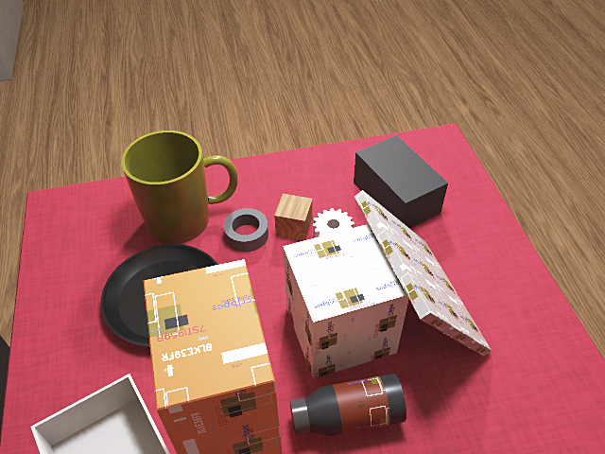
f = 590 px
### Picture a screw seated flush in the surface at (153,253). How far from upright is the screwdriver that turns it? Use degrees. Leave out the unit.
42

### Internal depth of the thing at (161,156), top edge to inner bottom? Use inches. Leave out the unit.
4.0

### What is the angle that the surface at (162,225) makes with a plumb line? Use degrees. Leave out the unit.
5

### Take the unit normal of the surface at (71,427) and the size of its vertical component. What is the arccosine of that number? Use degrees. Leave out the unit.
89

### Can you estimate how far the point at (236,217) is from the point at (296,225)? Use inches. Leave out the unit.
2.9

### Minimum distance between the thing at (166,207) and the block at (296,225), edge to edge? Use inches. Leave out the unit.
2.1

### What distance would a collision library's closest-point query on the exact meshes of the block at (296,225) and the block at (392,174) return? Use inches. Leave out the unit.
3.0

